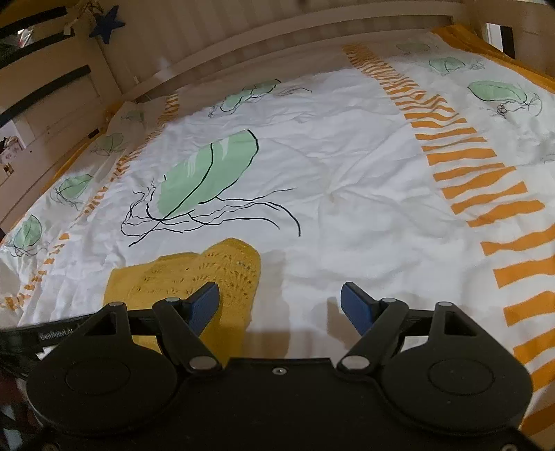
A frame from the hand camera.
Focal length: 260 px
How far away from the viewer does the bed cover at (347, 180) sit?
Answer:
282 millimeters.
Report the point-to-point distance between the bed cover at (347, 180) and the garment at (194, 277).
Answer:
190 millimeters.
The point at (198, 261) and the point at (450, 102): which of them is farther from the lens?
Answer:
The point at (450, 102).
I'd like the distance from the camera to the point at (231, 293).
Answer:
178 millimeters.
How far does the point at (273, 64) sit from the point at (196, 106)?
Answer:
356 millimeters.
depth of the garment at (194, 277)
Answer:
199 millimeters.
